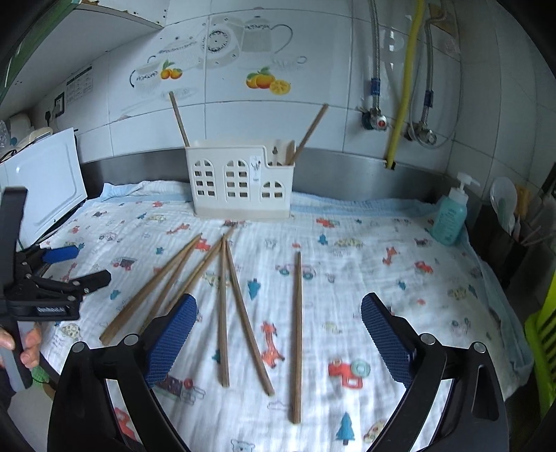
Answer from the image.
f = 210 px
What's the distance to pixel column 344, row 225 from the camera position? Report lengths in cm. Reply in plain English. Somewhere near 40.3 cm.
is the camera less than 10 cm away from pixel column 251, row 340 no
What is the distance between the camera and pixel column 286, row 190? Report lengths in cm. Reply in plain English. Estimated at 37.4 cm.
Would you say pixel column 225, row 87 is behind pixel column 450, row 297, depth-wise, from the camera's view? yes
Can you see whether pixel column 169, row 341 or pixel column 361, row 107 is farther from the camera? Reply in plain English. Probably pixel column 361, row 107.
